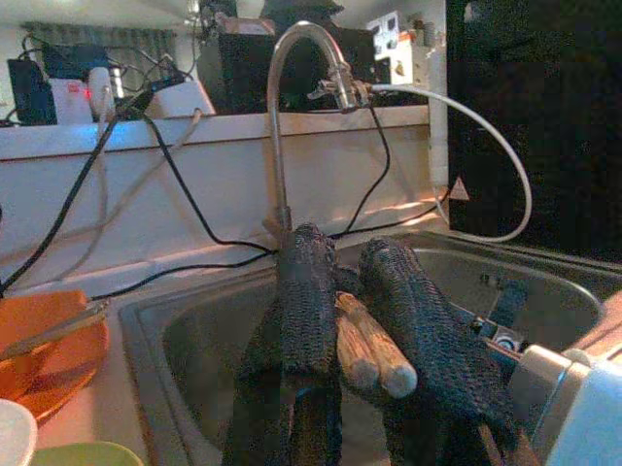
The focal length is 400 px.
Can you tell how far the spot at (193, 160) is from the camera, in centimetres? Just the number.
57.7
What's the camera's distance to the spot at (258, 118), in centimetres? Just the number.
60.3
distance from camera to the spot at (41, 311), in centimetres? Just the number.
39.8
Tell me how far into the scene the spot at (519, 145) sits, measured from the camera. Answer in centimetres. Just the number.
57.4
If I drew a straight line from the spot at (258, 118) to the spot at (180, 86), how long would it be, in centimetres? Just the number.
12.5
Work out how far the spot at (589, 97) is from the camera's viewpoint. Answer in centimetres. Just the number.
48.8
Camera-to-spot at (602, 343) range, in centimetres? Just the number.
35.4
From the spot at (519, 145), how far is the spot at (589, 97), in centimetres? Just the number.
10.4
